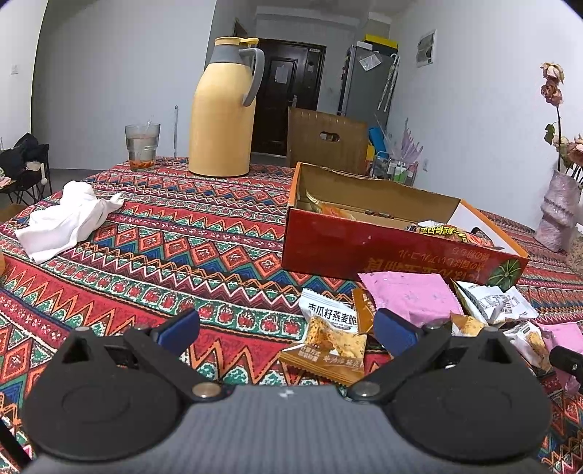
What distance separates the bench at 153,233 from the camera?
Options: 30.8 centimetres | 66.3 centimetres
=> 30.8 centimetres
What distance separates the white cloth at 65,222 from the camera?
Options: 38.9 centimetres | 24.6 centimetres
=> 24.6 centimetres
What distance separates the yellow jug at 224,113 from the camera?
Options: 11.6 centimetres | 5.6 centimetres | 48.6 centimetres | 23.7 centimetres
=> 48.6 centimetres
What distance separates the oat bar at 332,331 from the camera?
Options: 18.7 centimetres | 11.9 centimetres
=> 18.7 centimetres
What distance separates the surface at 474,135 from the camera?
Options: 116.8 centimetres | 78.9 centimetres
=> 116.8 centimetres
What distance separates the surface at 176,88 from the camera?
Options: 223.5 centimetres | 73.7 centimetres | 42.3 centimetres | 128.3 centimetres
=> 223.5 centimetres
